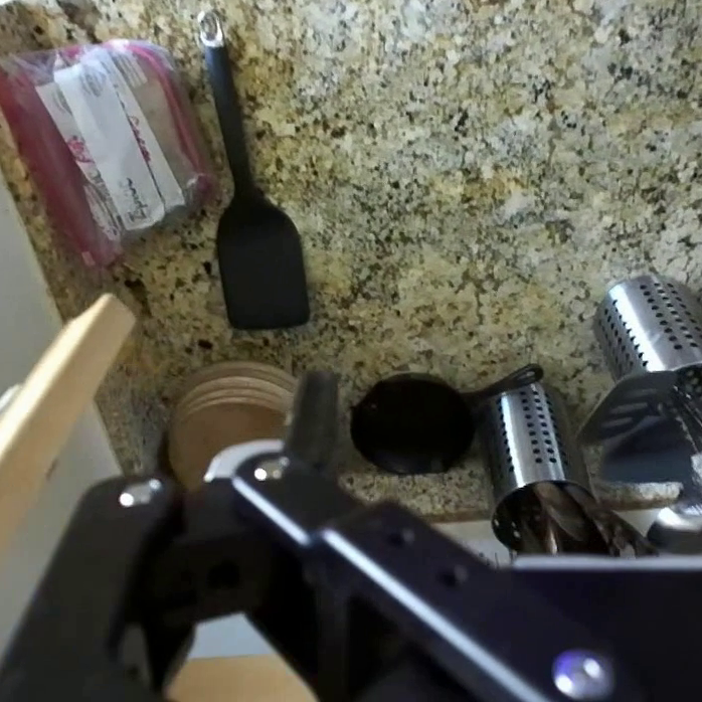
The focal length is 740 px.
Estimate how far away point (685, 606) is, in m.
0.09
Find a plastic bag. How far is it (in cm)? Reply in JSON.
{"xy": [92, 100], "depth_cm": 65.8}
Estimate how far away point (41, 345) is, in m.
0.72
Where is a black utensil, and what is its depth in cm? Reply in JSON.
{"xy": [409, 418], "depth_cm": 93.2}
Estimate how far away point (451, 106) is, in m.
0.75
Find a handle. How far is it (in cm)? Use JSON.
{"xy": [208, 19], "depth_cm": 69.4}
